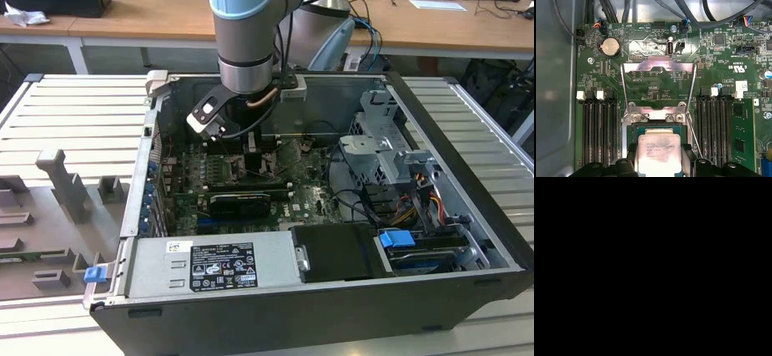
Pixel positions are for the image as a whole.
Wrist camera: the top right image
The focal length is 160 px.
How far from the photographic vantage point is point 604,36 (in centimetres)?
17.7

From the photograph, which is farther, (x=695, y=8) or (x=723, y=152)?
(x=695, y=8)

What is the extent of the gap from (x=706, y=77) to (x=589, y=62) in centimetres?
13.2

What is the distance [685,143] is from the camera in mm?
152

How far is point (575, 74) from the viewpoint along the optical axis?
173 millimetres

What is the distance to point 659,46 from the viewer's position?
17.6 centimetres

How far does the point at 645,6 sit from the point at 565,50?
0.361 ft

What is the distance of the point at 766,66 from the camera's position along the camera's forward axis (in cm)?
17.5

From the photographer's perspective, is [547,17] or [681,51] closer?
[547,17]

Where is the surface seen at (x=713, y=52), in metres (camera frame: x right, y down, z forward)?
(0.067, -0.041, 0.176)

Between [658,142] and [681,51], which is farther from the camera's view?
[681,51]

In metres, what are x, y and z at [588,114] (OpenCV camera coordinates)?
(-0.071, 0.029, 0.167)

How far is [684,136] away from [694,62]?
0.082 metres

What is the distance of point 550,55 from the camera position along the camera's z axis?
0.435 ft

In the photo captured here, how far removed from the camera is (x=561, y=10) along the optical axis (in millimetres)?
149

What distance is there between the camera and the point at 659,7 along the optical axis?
0.635 feet

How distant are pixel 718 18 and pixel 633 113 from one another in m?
0.154
